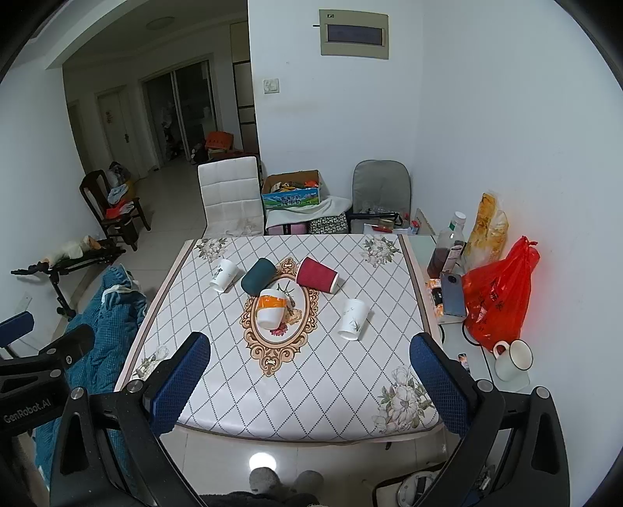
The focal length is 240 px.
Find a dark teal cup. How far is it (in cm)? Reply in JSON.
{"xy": [258, 276], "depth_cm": 69.8}
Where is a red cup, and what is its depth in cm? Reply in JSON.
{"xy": [316, 274], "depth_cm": 67.5}
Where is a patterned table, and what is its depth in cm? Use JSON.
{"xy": [319, 386], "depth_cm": 50.2}
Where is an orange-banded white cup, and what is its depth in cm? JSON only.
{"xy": [270, 307], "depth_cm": 59.9}
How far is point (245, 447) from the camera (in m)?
0.910
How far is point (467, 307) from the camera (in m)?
0.579
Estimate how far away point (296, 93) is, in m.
1.122
